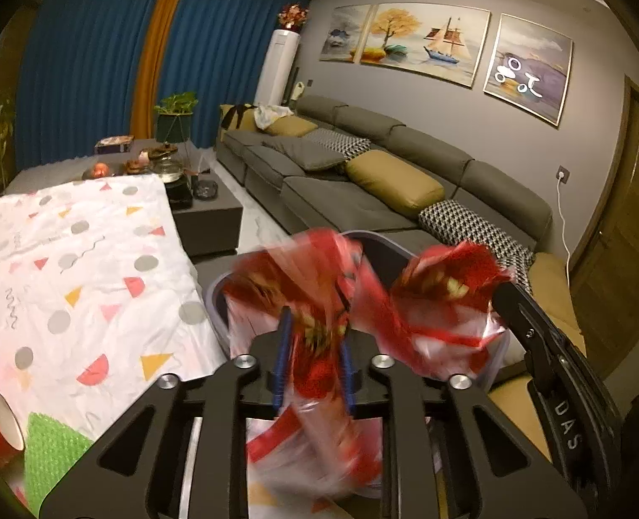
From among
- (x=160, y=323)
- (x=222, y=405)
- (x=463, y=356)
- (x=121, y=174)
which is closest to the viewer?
(x=222, y=405)

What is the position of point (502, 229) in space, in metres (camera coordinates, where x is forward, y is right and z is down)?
(1.214, 1.071, -0.166)

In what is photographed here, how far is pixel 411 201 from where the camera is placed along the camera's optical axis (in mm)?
1345

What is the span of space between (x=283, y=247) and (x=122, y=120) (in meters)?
3.174

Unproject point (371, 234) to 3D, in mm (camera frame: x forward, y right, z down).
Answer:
(324, 67, -31)

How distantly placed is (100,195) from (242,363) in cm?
47.0

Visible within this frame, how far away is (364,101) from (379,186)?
1155 mm

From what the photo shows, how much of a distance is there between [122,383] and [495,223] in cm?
166.4

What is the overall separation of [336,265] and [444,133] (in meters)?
1.940

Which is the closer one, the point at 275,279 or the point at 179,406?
the point at 179,406

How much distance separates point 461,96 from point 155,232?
199.6 cm

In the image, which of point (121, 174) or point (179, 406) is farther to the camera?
point (121, 174)

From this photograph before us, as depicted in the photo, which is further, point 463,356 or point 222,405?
point 463,356

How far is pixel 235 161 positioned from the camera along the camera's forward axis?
2.014 m

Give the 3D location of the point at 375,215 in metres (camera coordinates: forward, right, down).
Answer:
(1.300, 0.293, -0.227)

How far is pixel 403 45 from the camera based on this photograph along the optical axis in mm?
1536

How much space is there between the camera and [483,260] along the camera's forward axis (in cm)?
12.6

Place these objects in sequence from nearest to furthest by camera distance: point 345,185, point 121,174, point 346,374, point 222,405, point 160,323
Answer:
1. point 222,405
2. point 346,374
3. point 160,323
4. point 121,174
5. point 345,185

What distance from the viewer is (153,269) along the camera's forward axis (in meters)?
0.253

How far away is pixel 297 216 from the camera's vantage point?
1395mm

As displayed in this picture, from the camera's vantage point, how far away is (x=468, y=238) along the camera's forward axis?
108.6 cm

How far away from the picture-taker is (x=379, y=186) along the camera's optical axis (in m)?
1.489

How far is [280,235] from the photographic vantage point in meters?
1.568
